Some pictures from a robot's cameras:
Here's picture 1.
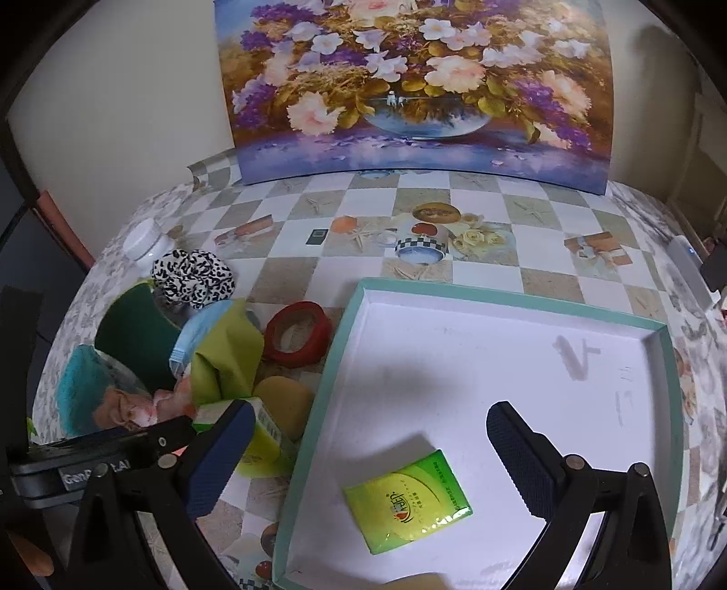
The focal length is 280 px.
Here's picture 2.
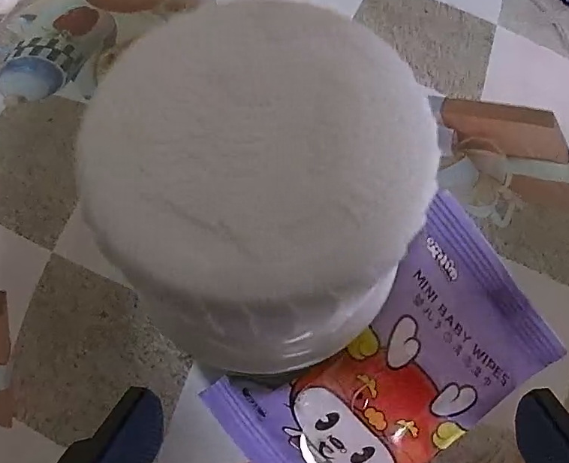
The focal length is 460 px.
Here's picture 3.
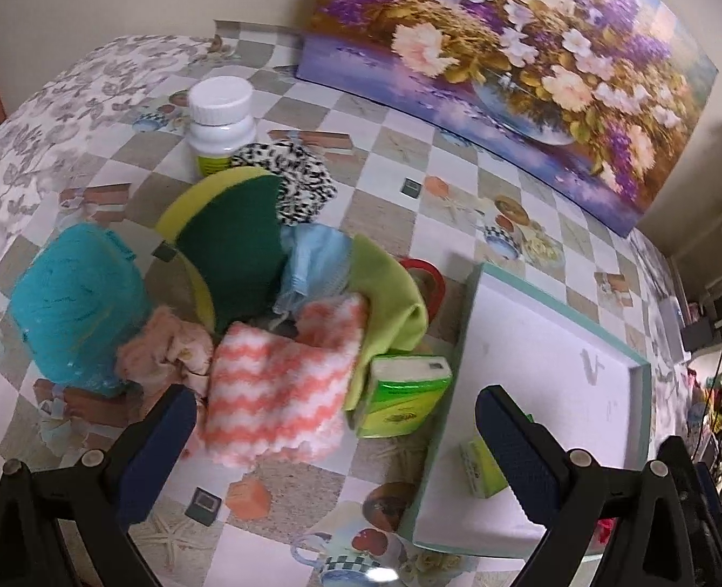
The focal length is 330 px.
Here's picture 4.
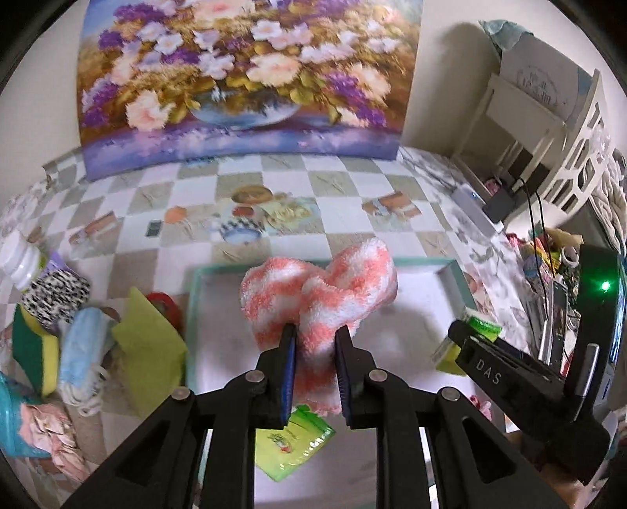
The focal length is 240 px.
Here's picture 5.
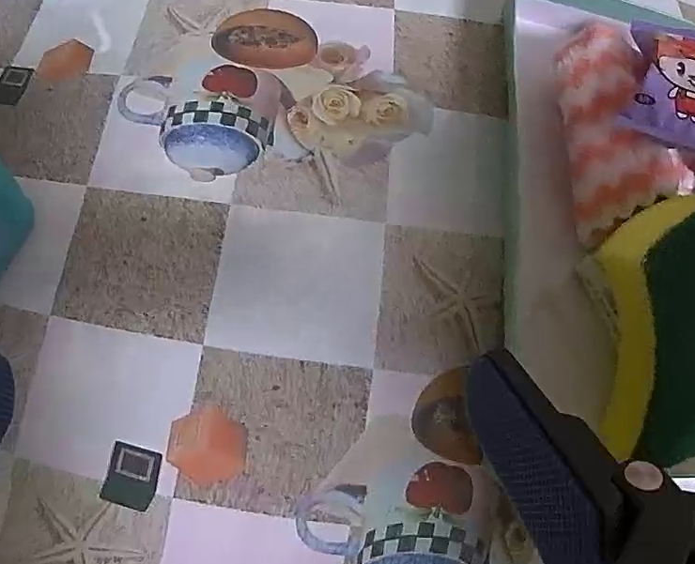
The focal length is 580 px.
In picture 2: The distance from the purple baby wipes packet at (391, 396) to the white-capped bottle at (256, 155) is 74 mm.
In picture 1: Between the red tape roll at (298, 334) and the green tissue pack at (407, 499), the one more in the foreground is the green tissue pack.
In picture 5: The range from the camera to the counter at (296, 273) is 231 mm.
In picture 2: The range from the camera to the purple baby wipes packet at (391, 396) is 104 mm.
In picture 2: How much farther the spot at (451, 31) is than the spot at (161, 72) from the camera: 136 mm.
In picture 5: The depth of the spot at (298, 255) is 233 mm.
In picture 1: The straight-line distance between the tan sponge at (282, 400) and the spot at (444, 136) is 359 mm.
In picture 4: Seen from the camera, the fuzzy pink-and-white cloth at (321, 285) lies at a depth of 106 mm.
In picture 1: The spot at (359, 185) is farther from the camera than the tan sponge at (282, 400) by 153 mm.
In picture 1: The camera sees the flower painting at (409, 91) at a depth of 268 mm.
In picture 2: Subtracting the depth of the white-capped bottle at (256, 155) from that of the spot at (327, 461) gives 53 mm.
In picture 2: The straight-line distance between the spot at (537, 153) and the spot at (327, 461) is 150 mm.
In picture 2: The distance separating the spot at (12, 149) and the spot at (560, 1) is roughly 296 mm.
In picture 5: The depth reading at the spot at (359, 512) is 204 mm.
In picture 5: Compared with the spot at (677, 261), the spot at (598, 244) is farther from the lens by 61 mm.
